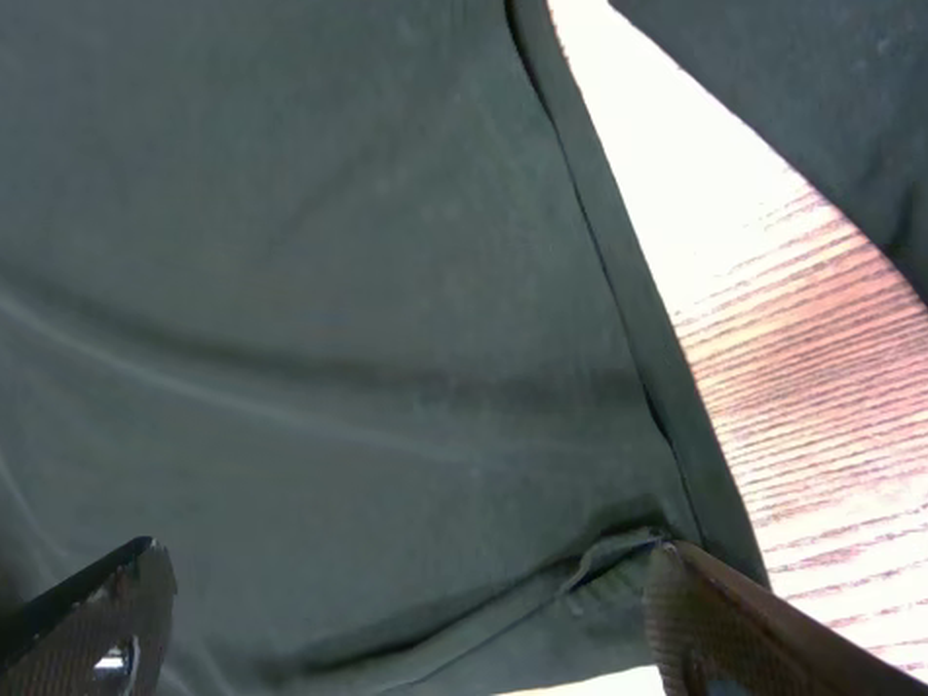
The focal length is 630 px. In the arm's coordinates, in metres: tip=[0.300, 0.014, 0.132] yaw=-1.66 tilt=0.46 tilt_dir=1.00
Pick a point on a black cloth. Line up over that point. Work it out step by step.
Black cloth: at (870, 80)
Going straight down, the gripper lands at: (573, 361)
Error right in the picture ≈ 0.075 m
Error up in the picture ≈ 0.086 m
Picture right, in the arm's axes = (cos(yaw), sin(yaw)) = (cos(-1.66), sin(-1.66)) = (-0.089, -0.996)
Picture up, in the arm's axes = (-sin(yaw), cos(yaw)) = (0.996, -0.089)
Move = error right * picture right + error up * picture up = 0.075 * (-0.089, -0.996) + 0.086 * (0.996, -0.089) = (0.079, -0.082) m
New position = tip + move = (0.300, 0.014) + (0.079, -0.082) = (0.379, -0.068) m
Distance to move = sqrt(0.079^2 + (-0.082)^2) = 0.114 m
Lined up before moving (within 0.02 m)? 0.114 >= 0.02, so no
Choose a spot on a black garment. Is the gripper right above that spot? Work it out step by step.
Black garment: at (250, 324)
Going straight down, the gripper lands at: (573, 361)
Error right in the picture ≈ -0.141 m
Error up in the picture ≈ 0.000 m
Picture right, in the arm's axes = (cos(yaw), sin(yaw)) = (cos(-1.66), sin(-1.66)) = (-0.089, -0.996)
Picture up, in the arm's axes = (-sin(yaw), cos(yaw)) = (0.996, -0.089)
Move = error right * picture right + error up * picture up = -0.141 * (-0.089, -0.996) + 0.000 * (0.996, -0.089) = (0.013, 0.140) m
New position = tip + move = (0.300, 0.014) + (0.013, 0.140) = (0.313, 0.154) m
Distance to move = sqrt(0.013^2 + 0.140^2) = 0.141 m
Lined up (within 0.02 m)? 0.141 >= 0.02, so no
